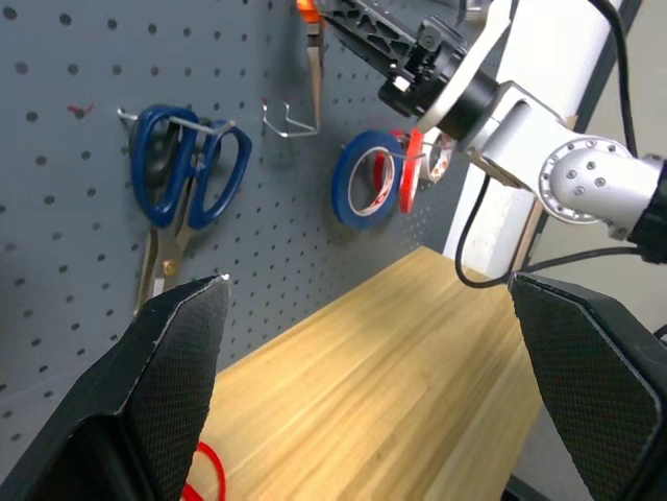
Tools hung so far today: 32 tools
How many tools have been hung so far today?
So far today, 32 tools have been hung.
what depth is the spot at (287, 120) at
Measure in centimetres. A rough figure will do.
The camera is 35 cm from the spot at (287, 120).
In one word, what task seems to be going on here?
Hanging
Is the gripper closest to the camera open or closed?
It's open.
the depth at the blue tape at (365, 176) in centimetres? A rough figure will do.
About 49 cm.
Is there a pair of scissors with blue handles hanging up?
Yes, there is.
Is point (45, 232) in front of point (252, 272), as seen from the camera? Answer yes or no.
Yes.
